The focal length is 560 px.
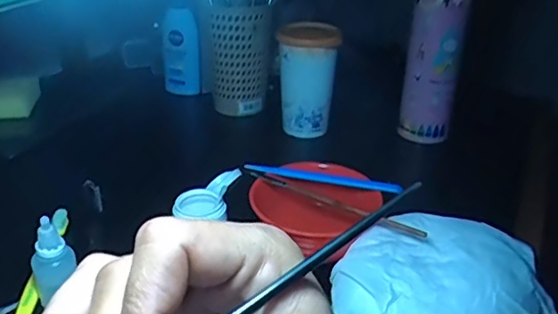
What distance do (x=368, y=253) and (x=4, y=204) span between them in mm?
361

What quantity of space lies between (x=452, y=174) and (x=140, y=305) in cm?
69.5

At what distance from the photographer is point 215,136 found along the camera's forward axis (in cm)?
85.4

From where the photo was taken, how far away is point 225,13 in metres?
0.68

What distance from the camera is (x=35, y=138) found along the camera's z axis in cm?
66.0

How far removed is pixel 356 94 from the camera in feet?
2.80

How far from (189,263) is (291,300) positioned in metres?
0.04

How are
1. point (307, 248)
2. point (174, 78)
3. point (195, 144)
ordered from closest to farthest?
point (307, 248) → point (174, 78) → point (195, 144)

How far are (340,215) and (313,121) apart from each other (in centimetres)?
21.9

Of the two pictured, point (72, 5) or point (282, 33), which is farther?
point (72, 5)

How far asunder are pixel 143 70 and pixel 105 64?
7.5 cm

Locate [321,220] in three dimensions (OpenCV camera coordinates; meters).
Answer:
(0.037, 0.056, 0.498)

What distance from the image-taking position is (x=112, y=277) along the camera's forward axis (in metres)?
0.19

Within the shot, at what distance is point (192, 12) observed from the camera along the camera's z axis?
2.438 ft

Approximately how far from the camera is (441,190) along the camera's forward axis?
852 mm

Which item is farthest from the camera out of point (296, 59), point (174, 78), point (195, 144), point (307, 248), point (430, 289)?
point (195, 144)

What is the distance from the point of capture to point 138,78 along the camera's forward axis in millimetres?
878

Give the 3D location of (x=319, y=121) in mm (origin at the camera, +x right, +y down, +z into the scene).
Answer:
(49, -43, 683)

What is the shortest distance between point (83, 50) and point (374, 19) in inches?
18.02

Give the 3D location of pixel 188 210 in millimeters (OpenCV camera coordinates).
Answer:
(-76, 45, 474)

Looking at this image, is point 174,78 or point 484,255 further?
point 174,78

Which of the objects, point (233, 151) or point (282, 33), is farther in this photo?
point (233, 151)

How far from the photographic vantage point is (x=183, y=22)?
0.75 metres
